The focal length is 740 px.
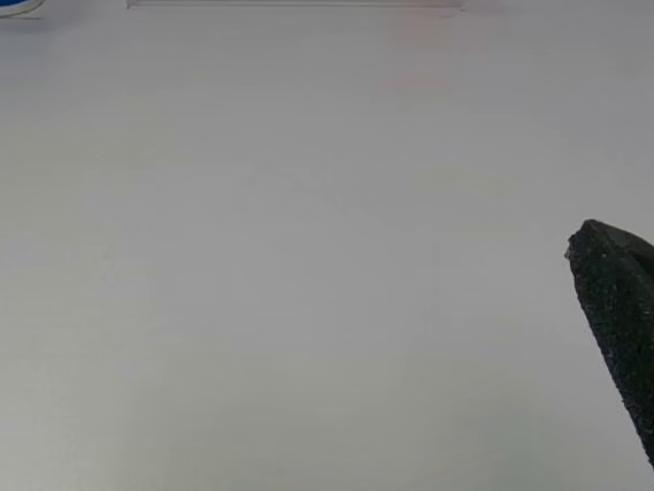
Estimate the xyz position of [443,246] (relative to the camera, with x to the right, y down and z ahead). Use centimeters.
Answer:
(4.9, 0.1, 33.4)

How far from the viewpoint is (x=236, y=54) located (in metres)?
0.47

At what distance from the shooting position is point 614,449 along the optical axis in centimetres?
25.8

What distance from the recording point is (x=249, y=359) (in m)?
0.27

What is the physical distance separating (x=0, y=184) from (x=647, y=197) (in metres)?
0.31

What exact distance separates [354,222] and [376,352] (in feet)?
0.26

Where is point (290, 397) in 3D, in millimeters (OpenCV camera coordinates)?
(-13, 54, 261)

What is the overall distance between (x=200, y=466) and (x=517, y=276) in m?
0.16

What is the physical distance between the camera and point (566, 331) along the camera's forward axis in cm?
30.1

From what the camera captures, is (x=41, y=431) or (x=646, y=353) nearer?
(x=646, y=353)

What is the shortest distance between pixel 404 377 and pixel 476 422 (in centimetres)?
2.9

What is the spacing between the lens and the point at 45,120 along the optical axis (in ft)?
1.29

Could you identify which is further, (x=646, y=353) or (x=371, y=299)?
(x=371, y=299)

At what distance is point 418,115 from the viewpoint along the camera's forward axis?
0.42 metres

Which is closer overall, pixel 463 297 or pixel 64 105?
pixel 463 297

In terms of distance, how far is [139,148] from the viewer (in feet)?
1.24

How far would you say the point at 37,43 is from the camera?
1.529 feet

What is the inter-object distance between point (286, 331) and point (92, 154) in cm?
15.6

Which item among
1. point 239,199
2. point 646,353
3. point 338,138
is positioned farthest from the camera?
point 338,138

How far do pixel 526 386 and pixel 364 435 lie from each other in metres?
0.06

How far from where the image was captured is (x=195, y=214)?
33.7cm

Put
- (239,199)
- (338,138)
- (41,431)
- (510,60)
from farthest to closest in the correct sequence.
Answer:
1. (510,60)
2. (338,138)
3. (239,199)
4. (41,431)

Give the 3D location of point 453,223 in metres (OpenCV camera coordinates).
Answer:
(0.056, -0.010, 0.348)
